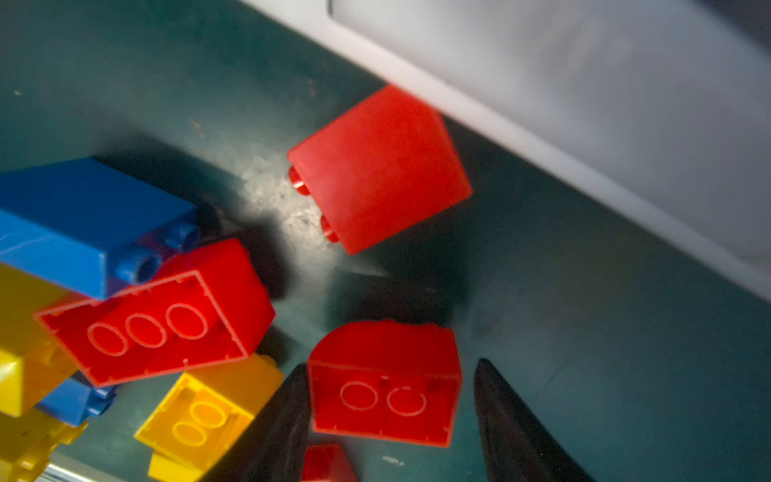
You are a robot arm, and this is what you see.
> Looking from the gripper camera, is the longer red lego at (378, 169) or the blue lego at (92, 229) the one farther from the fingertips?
the blue lego
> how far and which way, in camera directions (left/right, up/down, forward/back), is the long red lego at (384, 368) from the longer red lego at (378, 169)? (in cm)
0.1cm right; 5.4cm down; 1.1cm forward
